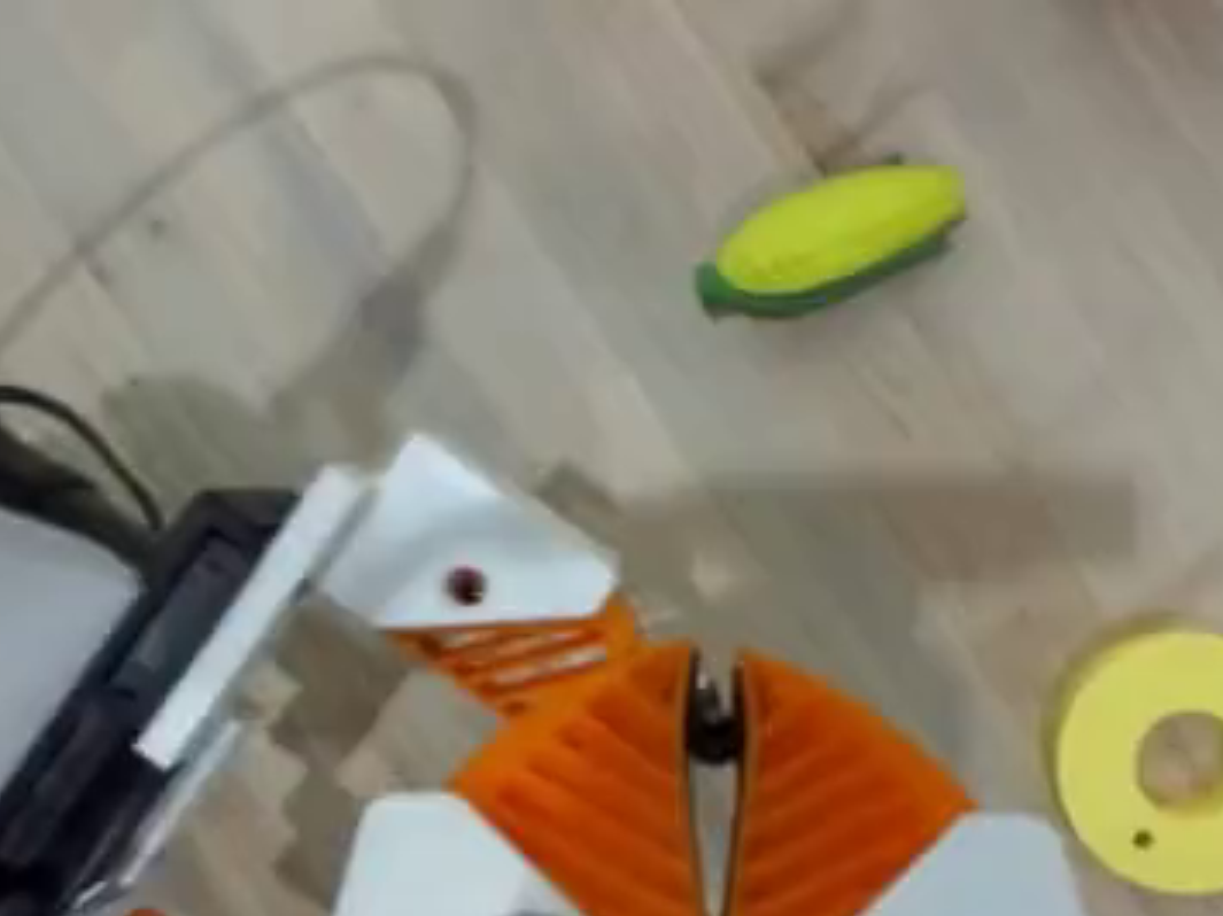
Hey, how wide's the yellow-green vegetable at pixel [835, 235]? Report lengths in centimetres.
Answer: 3.9 centimetres
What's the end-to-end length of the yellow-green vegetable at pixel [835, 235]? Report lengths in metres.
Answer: 0.091 metres
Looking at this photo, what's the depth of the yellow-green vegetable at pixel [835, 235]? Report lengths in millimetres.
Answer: 398 millimetres
